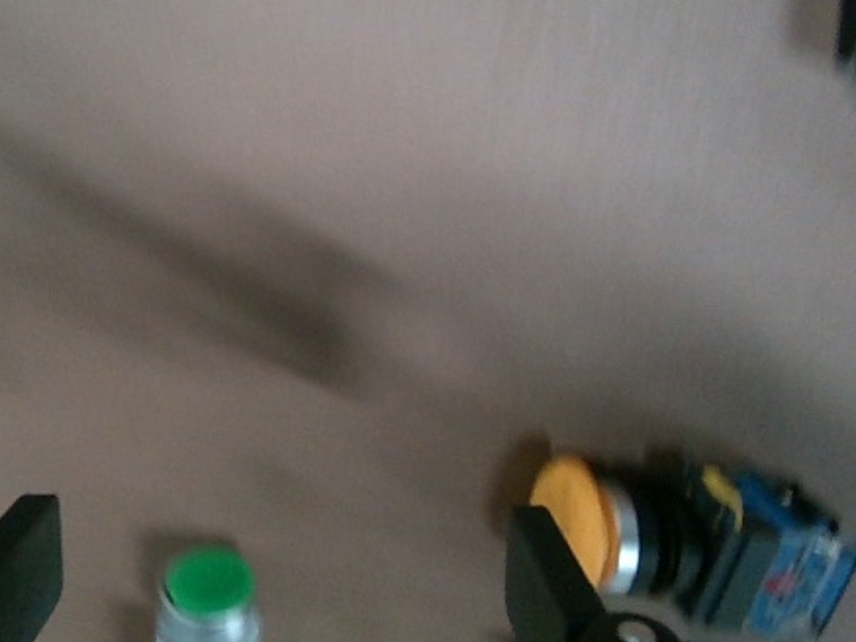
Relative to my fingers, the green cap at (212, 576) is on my left.
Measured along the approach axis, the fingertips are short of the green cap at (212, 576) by 2 in.
